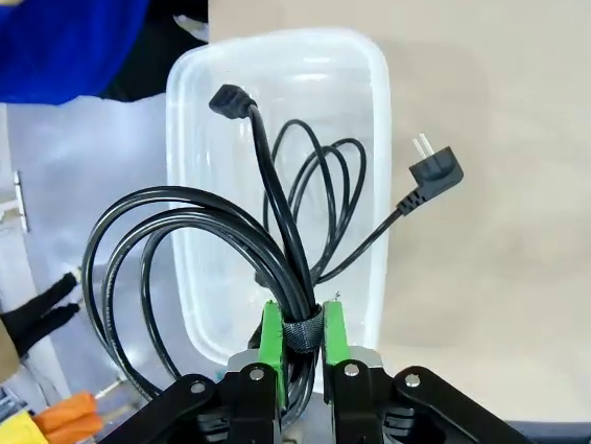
**Is the camera more than 10 cm away from the two-pin plug seen at <435, 167>? Yes or no?**
Yes

**Point <478, 225> — depth (centimeters)?**
About 36.0 cm

**Work out how far point <18, 26> is from the camera's viewpoint. Give it in centimeters.**
About 36.5 cm

**Checking: how far is point <583, 37> from my camera right now (centimeters)?**
About 26.6 cm

